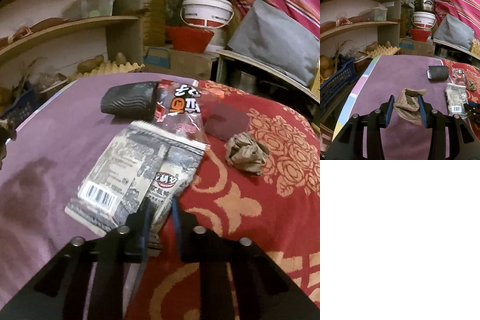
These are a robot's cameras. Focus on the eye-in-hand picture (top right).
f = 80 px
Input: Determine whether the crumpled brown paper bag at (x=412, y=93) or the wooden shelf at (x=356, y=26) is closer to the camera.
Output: The crumpled brown paper bag is nearer the lens.
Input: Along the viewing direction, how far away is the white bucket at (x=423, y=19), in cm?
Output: Looks like 66.3 centimeters.
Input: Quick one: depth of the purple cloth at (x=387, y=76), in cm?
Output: Somewhere near 28.2 centimeters.
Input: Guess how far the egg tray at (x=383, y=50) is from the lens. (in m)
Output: It's about 0.640 meters away.
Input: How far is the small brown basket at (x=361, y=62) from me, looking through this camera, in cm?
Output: Maybe 41.8 centimeters.
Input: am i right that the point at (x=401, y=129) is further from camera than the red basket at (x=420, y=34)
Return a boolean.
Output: False
